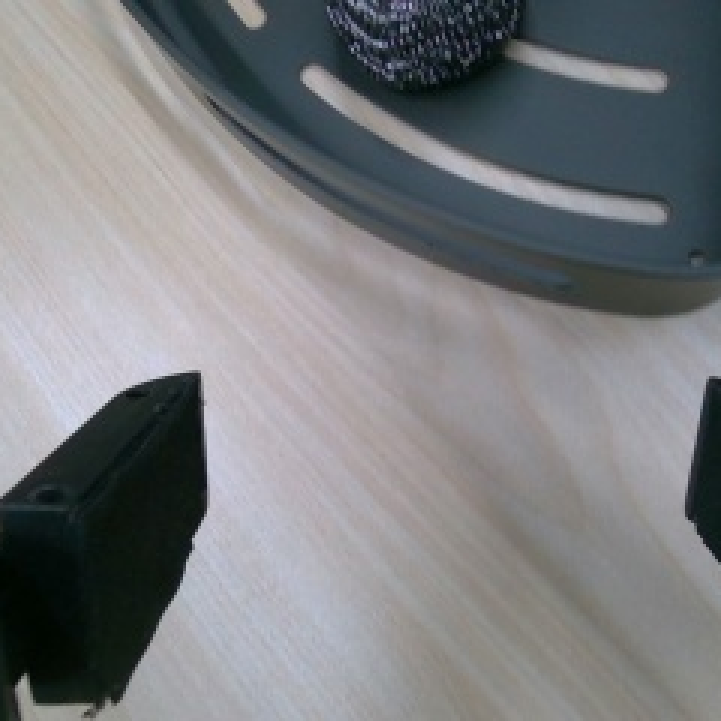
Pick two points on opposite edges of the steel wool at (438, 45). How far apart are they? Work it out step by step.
Physical size ≈ 4.5 cm
Edge pixels: (346, 45), (506, 45)
Apparent size = 506 - 346 = 160 px
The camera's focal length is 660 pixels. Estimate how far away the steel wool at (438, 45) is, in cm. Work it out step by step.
Depth = focal length · physical size / apparent size = 660 · 4.5 / 160 = 18.6 cm
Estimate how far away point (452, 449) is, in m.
0.182
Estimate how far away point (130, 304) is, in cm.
20.0
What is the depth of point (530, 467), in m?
0.179
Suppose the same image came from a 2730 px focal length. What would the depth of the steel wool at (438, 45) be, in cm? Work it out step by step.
Depth = focal length · physical size / apparent size = 2730 · 4.5 / 160 = 76.8 cm
